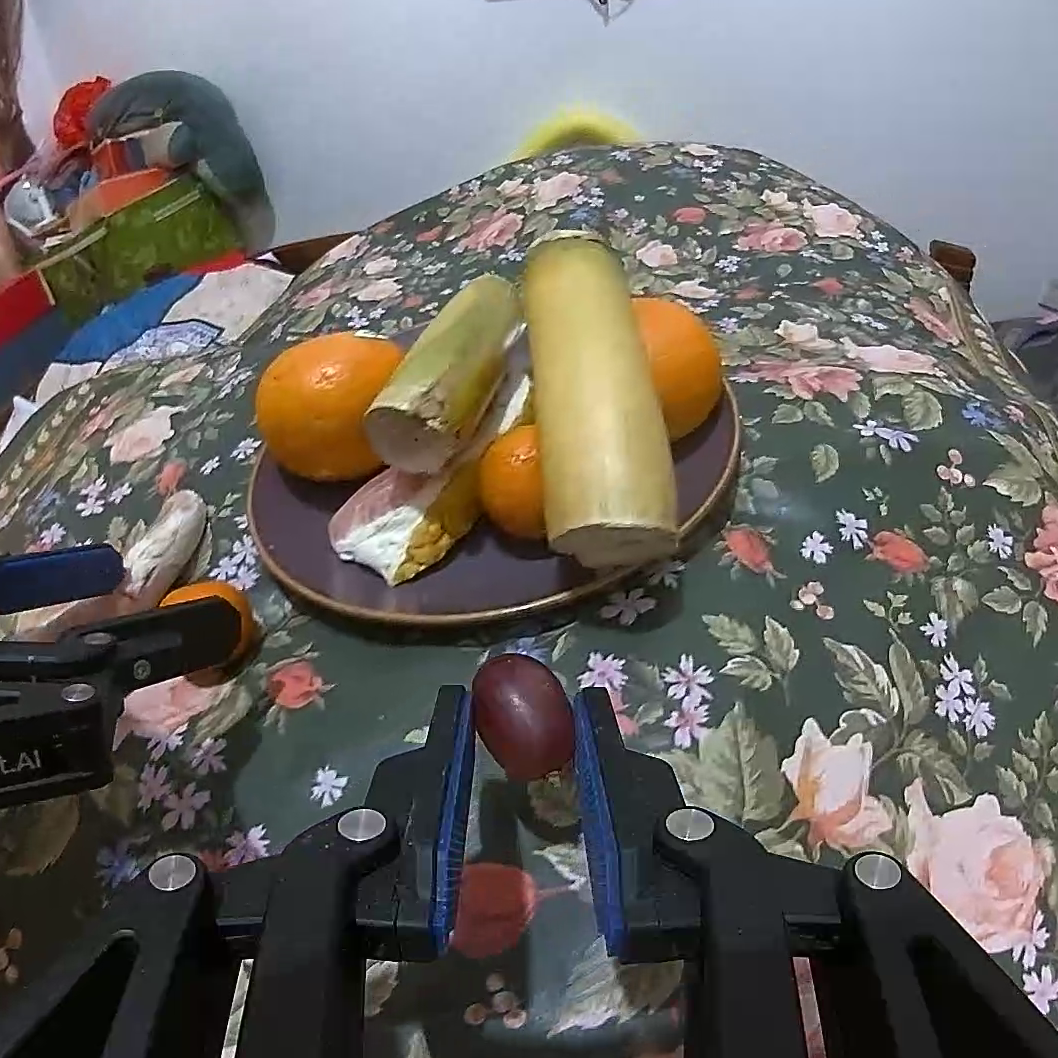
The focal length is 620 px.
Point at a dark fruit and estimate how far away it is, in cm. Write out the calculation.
Pixel: (520, 705)
Edges: (500, 655), (544, 775)
Apparent size = √((544 − 500)² + (775 − 655)²) = 128 px
Physical size ≈ 2.5 cm
Depth = focal length × physical size / apparent size = 620 × 2.5 / 128 = 12.1 cm
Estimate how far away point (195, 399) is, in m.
0.31
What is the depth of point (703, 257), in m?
0.44
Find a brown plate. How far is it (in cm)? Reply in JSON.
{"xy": [492, 578], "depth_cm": 19.6}
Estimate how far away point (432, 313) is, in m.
0.43
